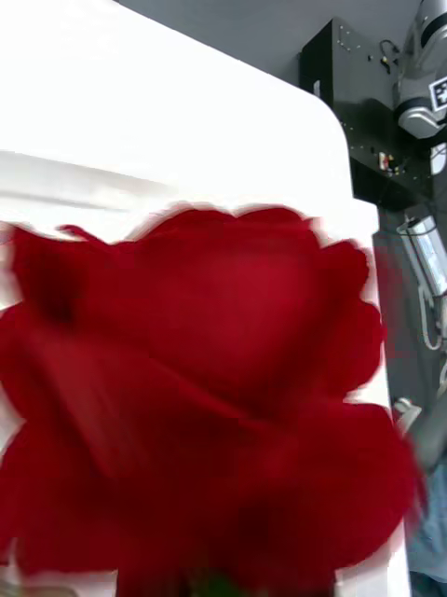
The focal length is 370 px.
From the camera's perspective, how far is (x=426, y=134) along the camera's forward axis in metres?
1.454

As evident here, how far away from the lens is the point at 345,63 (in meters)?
1.432

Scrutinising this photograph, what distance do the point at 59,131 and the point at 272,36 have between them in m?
1.660

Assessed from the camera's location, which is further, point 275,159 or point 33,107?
point 275,159

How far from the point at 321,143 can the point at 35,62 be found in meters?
0.269

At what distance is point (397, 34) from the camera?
2115 mm

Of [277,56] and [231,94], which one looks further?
[277,56]

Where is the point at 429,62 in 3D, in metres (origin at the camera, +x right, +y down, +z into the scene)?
(0.679, -0.765, 1.165)

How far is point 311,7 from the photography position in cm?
168.9

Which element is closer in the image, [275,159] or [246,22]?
[275,159]

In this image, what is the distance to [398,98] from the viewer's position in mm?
1446

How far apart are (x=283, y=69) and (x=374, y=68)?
0.398 metres

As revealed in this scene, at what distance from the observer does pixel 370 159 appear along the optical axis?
1438 mm

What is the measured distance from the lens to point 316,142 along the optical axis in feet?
1.229

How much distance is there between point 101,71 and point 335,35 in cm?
156.2

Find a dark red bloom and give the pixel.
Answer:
(206, 401)

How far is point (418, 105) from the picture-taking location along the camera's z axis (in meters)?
1.347

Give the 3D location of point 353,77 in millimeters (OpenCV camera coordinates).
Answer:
(538, -886, 1448)
